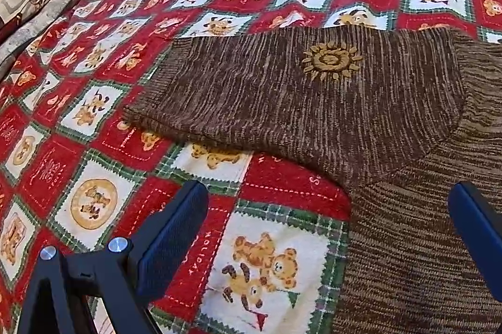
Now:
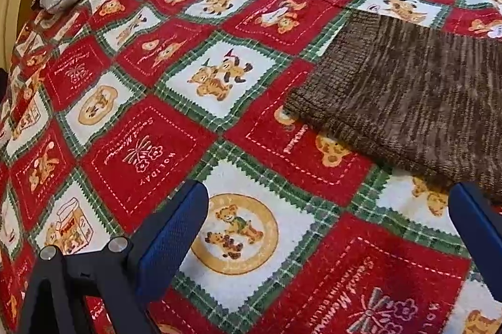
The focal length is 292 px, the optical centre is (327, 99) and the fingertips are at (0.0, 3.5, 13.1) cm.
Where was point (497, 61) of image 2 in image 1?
[277, 45]
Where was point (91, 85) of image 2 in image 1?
[18, 139]
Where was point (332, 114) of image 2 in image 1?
[145, 115]
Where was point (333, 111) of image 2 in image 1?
[146, 113]
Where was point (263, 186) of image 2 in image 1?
[109, 170]
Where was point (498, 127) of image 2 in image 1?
[264, 95]
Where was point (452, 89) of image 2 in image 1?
[231, 77]
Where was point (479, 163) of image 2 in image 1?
[238, 124]
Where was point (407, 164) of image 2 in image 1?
[186, 136]
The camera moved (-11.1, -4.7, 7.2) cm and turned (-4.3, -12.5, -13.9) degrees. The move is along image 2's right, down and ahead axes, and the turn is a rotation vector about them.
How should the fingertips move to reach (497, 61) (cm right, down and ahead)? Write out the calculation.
Match in image 1: (277, 45)
Lens distortion: too large to triangulate
Estimated depth ≈ 20.9 cm
Right of the camera ≈ 14.0 cm
Down from the camera ≈ -3.1 cm
From the fingertips = (right, down, depth) - fingertips = (14.0, -3.1, 20.9) - (0.0, 3.5, 13.1) = (14.0, -6.6, 7.8) cm
Is that point where the fingertips would close? no
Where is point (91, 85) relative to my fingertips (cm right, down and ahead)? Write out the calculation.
Match in image 1: (18, 139)
Lens distortion: too large to triangulate
Estimated depth ≈ 22.9 cm
Right of the camera ≈ -24.4 cm
Down from the camera ≈ -1.5 cm
From the fingertips = (right, down, depth) - fingertips = (-24.4, -1.5, 22.9) - (0.0, 3.5, 13.1) = (-24.4, -5.0, 9.8) cm
Is that point where the fingertips would close? no
